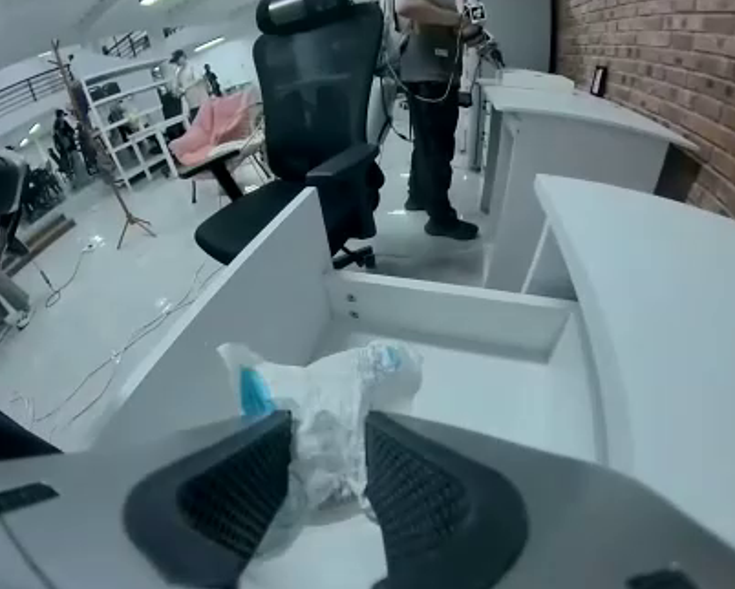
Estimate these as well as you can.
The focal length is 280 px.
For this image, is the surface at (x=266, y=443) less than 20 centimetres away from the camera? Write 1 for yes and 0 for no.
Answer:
1
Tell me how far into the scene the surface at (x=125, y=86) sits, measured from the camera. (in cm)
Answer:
Roughly 264.4 centimetres.
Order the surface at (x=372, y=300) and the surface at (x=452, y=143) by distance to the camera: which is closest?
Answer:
The surface at (x=372, y=300) is nearer.
